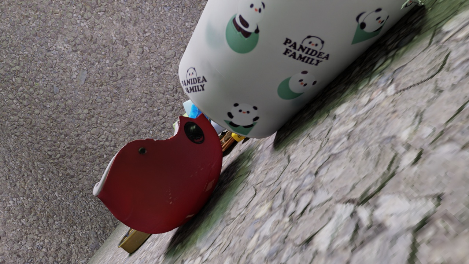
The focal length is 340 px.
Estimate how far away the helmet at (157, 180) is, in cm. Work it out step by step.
Edges: (118, 219), (212, 125)
Actual size ≈ 22.5 cm
Size in pixels = √((212 - 118)² + (219 - 125)²) = 133 px
Distance from the camera = focal length · actual size / size in pixels = 340 · 22.5 / 133 = 57.5 cm
